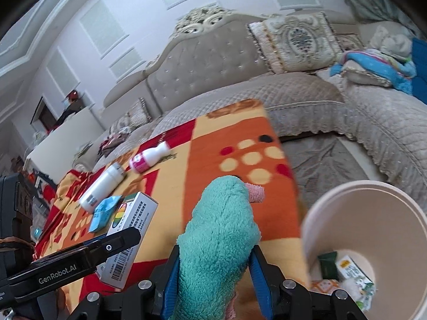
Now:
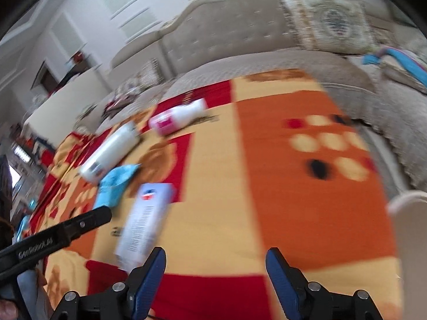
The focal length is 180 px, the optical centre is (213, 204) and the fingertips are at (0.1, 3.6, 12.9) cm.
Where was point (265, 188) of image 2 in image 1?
[194, 203]
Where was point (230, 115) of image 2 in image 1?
[187, 151]
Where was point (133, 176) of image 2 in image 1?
[117, 204]
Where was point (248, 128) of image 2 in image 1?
[194, 160]
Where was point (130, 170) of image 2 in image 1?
[115, 200]
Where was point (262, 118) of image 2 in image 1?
[206, 150]
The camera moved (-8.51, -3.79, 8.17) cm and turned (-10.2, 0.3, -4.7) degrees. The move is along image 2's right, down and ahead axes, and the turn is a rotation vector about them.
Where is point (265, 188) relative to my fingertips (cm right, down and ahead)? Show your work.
In image 1: (194, 203)
Lens distortion: small
With the camera's turn undone = (194, 203) rotated by (10.2, -0.3, 4.7) degrees = (194, 169)
Shift in x = 194 - 265 = -71 px
Pixels from centre = 194 - 213 = -19 px
Depth = (focal length * move right - pixels from centre * move ahead) / shift = (180 * (-8.51) - (-19) * 8.17) / (-71) = (-1531.8 - (-155.23)) / (-71) = -1376.57 / (-71) = 19.4 cm
Right of the camera ≈ 5.9 cm
Down from the camera ≈ -1.8 cm
From the fingertips = (right, down, depth) - fingertips = (5.9, -1.8, 19.4) - (0.1, 3.6, 12.9) = (5.8, -5.4, 6.5) cm
Between the fingers? no
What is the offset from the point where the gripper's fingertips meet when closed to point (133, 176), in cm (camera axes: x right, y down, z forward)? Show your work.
In image 1: (117, 204)
Lens distortion: too large to triangulate
Depth by eye ≈ 31.4 cm
Right of the camera ≈ -15.1 cm
Down from the camera ≈ -5.4 cm
From the fingertips = (right, down, depth) - fingertips = (-15.1, -5.4, 31.4) - (0.1, 3.6, 12.9) = (-15.2, -9.0, 18.5) cm
Between the fingers? no
